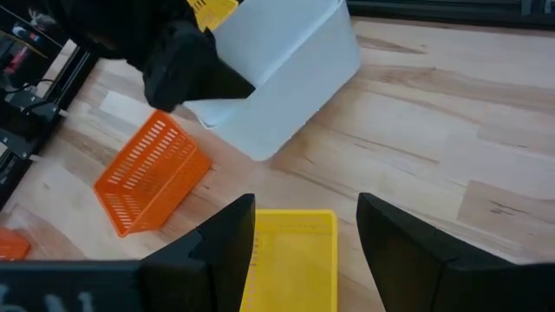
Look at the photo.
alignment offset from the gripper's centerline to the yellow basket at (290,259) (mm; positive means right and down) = (1, 163)
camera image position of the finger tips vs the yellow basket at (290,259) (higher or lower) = higher
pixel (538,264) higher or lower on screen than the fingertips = lower
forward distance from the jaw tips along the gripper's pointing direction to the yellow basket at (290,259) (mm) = 164
